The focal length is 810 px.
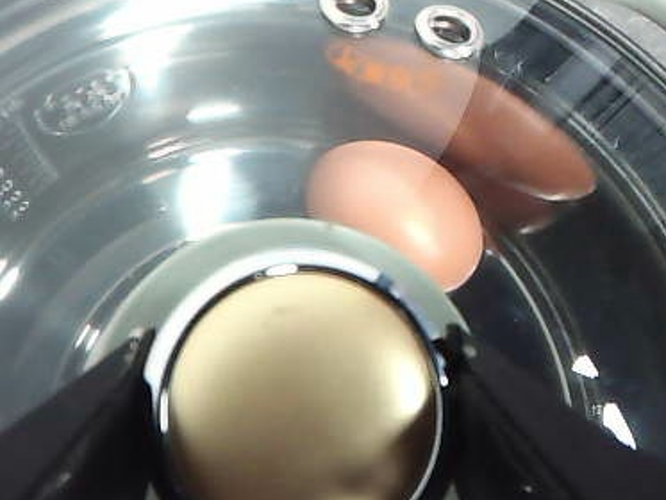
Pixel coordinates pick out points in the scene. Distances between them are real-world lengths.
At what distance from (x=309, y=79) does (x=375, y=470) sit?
12.1cm

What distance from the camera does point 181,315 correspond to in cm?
11.5

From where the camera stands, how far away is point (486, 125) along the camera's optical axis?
0.21m

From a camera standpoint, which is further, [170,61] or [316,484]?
[170,61]

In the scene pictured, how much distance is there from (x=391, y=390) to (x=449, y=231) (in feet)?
0.35

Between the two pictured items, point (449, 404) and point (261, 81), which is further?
point (261, 81)

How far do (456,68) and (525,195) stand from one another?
1.53 inches

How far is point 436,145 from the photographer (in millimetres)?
214

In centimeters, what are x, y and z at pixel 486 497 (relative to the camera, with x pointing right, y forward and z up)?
(2.1, 11.6, -3.4)

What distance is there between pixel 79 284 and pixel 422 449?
0.412 ft

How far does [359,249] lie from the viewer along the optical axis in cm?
13.6

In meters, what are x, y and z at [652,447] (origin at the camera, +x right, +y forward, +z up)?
(0.079, 0.210, -0.049)

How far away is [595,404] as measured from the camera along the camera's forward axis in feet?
0.72

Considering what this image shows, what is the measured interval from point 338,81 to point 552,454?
5.21 inches

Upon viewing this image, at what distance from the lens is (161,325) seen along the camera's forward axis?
0.13 meters

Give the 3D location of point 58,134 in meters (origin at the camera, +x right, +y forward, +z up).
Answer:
(-0.068, 0.197, 0.029)

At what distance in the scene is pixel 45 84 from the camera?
193 mm

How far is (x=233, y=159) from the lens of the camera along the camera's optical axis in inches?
8.29

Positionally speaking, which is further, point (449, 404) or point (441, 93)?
point (441, 93)

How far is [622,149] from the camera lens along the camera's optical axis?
206 mm

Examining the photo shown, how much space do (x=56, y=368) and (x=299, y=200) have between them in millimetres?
76
